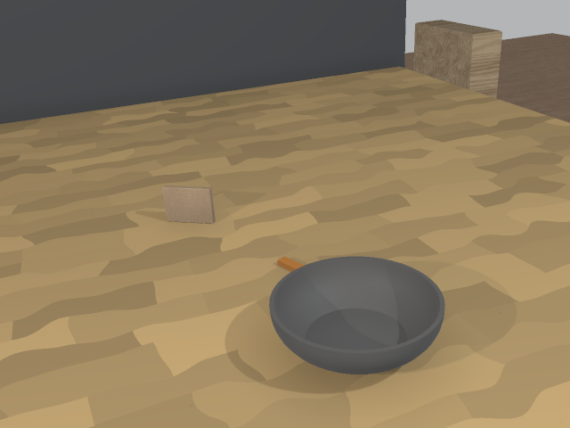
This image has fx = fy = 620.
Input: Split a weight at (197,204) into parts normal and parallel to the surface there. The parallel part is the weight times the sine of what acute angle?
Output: 90°
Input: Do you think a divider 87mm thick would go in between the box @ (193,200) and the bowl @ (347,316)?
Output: Yes
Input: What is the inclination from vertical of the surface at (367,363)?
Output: 12°
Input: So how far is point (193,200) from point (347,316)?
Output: 237mm
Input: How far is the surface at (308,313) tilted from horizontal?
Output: 36°
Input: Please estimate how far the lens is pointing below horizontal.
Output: 25°
